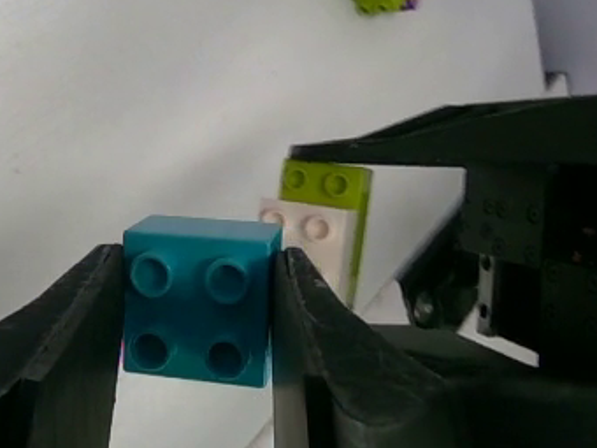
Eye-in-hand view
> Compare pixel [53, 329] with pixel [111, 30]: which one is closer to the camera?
Pixel [53, 329].
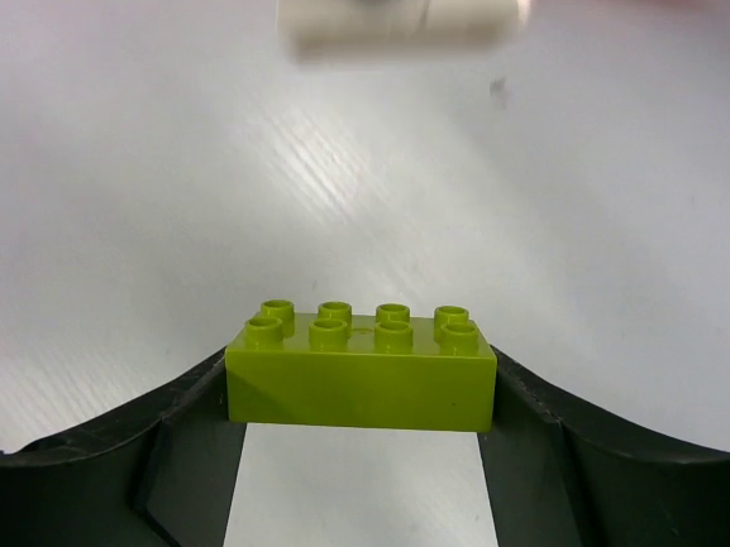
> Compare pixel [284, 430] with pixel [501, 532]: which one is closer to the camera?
Pixel [501, 532].
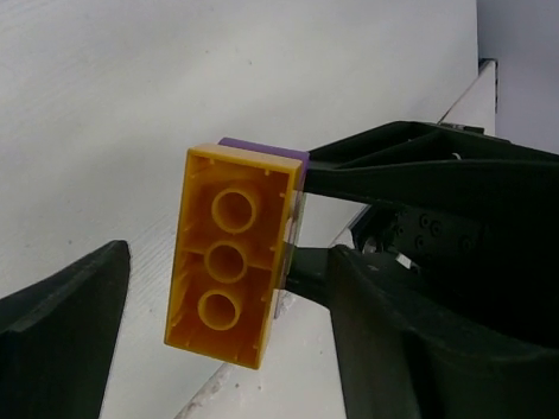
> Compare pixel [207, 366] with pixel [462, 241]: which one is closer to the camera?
Pixel [462, 241].
